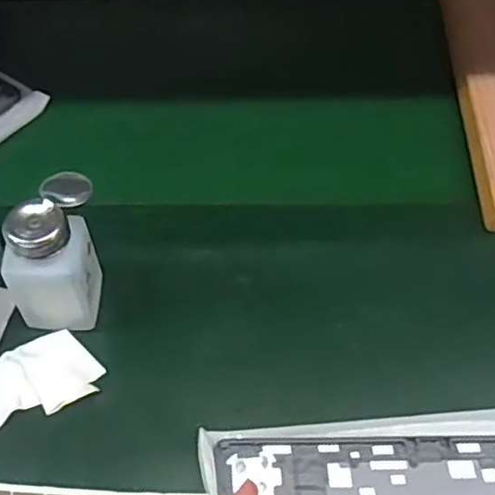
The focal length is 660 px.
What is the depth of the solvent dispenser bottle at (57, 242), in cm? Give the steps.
Opposite edges: (55, 173), (74, 331)
Physical size ≈ 11.2 cm
Size in the image = sqrt((74 - 55)^2 + (331 - 173)^2) = 159 px
Distance = focal length * physical size / size in the image = 660 * 11.2 / 159 = 46.5 cm
